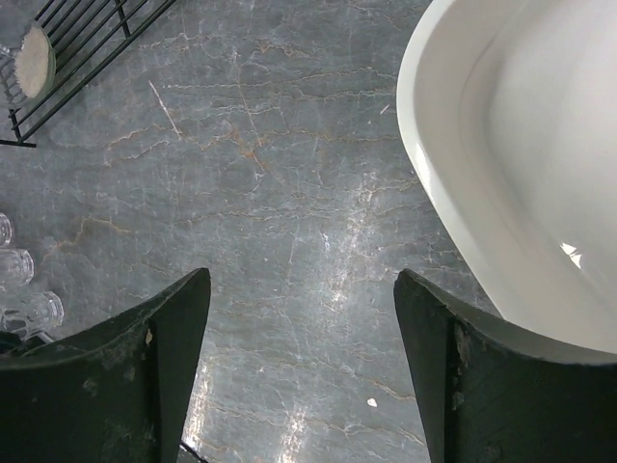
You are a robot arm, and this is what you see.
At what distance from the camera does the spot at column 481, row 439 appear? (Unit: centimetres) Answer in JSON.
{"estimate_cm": 7.9}

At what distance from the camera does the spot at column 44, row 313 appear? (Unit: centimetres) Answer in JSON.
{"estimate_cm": 46.8}

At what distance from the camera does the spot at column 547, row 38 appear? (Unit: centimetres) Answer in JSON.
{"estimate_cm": 20.4}

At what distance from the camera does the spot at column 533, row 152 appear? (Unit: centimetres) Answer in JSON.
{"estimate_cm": 21.6}

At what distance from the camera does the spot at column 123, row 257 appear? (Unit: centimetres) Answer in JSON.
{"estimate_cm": 39.5}

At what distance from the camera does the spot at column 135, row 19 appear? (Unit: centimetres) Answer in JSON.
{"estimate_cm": 35.0}

